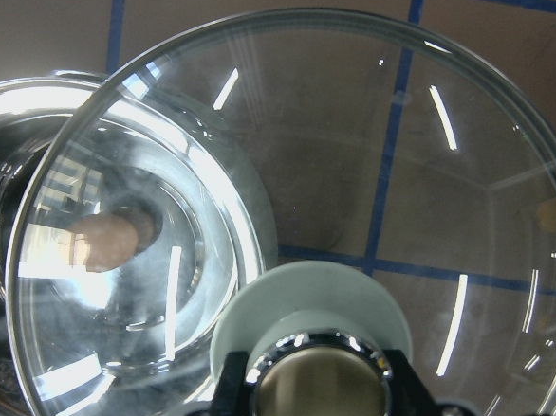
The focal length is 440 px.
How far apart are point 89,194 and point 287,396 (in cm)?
13.0

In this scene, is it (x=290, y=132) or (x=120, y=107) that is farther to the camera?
(x=290, y=132)

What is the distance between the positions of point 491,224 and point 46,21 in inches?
15.98

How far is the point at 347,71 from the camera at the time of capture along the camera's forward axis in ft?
1.05

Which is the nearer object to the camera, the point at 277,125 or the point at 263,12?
the point at 263,12

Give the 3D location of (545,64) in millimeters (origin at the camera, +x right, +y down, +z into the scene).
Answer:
(223, -120, 362)

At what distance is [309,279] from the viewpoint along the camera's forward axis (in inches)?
5.89

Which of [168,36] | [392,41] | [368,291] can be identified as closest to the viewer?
[368,291]

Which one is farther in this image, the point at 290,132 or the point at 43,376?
the point at 290,132

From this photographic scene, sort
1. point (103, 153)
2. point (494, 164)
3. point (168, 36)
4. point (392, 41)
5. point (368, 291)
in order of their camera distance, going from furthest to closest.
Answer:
point (168, 36) > point (494, 164) > point (103, 153) > point (392, 41) > point (368, 291)

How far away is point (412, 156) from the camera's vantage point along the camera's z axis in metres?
0.37

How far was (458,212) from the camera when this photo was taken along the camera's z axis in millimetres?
378

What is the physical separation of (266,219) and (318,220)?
0.359 ft

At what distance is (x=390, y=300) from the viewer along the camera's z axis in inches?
5.87

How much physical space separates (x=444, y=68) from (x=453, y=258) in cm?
24.8

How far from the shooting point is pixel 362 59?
0.31m

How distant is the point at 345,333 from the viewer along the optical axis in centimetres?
13.0

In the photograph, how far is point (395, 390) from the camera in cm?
13.1

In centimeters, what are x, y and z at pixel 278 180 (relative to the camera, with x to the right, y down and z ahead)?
(0.0, -2.4, 37.6)

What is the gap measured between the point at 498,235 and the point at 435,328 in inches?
3.96

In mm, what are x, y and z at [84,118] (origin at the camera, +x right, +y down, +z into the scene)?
(-77, -35, 175)

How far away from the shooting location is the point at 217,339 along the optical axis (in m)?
0.15

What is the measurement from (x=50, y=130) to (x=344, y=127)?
21.4 centimetres
